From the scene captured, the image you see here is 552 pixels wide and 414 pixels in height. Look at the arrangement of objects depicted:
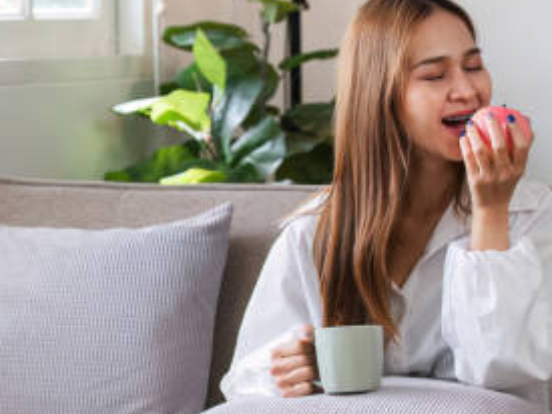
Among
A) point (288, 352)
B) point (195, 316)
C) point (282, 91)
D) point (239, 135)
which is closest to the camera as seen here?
point (288, 352)

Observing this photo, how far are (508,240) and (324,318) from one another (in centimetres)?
27

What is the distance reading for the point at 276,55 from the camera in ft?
13.7

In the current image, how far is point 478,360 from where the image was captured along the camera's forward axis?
6.62 feet

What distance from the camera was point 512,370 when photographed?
79.0 inches

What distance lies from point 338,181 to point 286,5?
1.37 metres

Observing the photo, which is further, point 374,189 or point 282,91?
point 282,91

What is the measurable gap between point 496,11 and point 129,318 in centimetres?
179

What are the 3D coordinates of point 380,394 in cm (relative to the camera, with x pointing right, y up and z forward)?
(11, -20, 190)

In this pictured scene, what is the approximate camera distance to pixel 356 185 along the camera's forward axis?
2.24 m

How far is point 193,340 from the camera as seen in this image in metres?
2.50

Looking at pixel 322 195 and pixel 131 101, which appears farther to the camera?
pixel 131 101

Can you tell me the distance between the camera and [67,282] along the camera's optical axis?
251 centimetres

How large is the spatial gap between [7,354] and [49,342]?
0.06 metres

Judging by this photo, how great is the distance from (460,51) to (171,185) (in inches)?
27.0

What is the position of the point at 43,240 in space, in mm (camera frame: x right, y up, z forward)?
(-337, -48, 2585)

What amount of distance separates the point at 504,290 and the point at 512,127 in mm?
185

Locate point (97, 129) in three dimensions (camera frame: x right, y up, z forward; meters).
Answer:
(-0.36, 0.15, 3.58)

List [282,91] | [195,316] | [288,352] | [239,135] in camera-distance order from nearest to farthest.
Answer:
[288,352] < [195,316] < [239,135] < [282,91]

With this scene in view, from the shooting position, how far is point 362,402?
73.7 inches

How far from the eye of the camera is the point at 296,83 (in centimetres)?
395

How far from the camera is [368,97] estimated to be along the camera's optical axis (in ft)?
7.29

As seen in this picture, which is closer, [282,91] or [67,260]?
[67,260]
